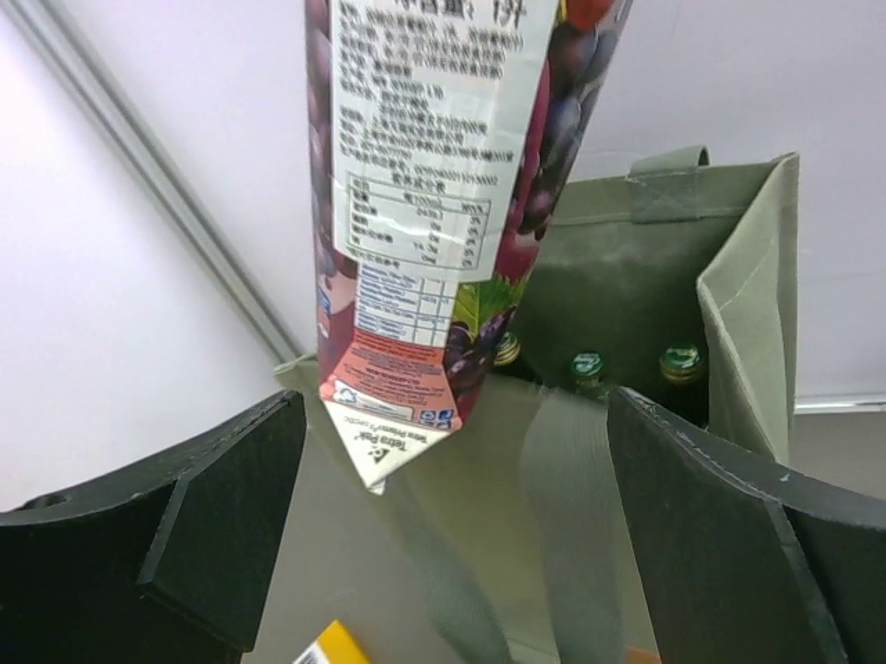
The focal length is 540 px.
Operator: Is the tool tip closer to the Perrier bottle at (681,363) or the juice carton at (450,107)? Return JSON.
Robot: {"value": "juice carton"}
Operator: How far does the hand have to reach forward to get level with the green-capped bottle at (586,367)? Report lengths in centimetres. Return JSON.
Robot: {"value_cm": 15.8}
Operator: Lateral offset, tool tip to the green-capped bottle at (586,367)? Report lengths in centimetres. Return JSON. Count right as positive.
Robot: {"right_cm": 9.8}
